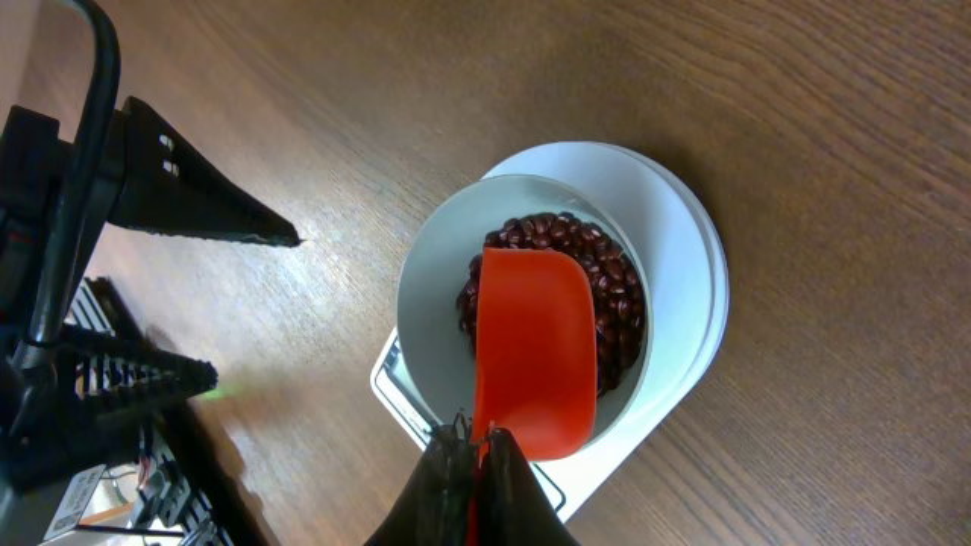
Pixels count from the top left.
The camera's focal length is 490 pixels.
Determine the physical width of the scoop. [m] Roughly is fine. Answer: The breadth of the scoop is about 0.03 meters.
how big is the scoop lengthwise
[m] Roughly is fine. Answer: In real life, the scoop is about 0.05 meters long.
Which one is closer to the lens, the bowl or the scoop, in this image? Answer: Out of the bowl and the scoop, closest to the camera is the scoop.
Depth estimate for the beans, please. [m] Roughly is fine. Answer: The camera is separated from the beans by 0.22 meters.
